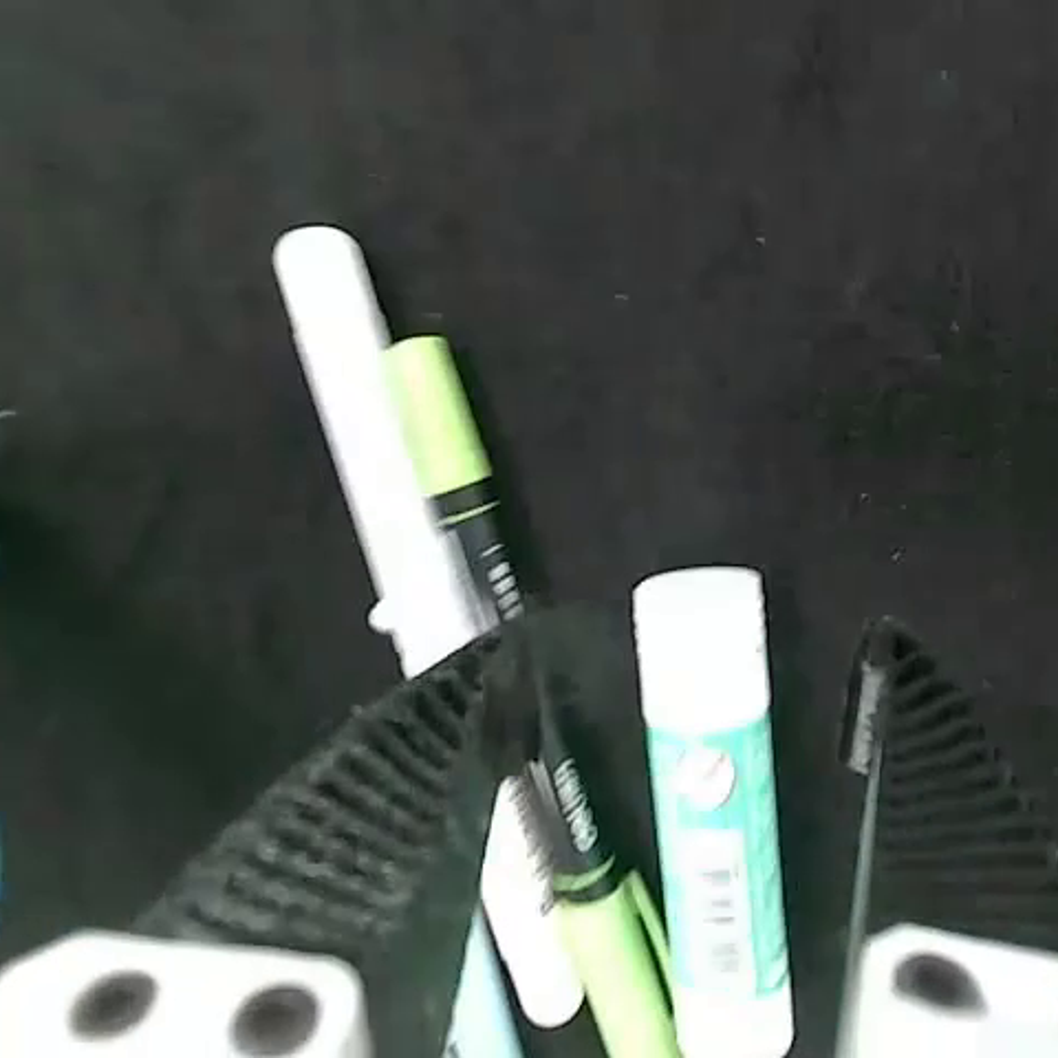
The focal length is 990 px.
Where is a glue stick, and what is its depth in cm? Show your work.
Position in the image: (704, 838)
Edges: (656, 818), (777, 809)
Size in the image = √((777 − 656)² + (818 − 809)²) = 121 px
Physical size ≈ 1.9 cm
Depth = focal length × physical size ÷ size in the image = 990 × 1.9 ÷ 121 = 15.5 cm
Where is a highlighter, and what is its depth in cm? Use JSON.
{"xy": [435, 428], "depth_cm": 16.2}
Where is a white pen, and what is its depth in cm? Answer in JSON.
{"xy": [371, 474], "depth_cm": 16.2}
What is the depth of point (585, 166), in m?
0.163
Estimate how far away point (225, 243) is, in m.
0.168
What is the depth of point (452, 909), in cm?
10.1
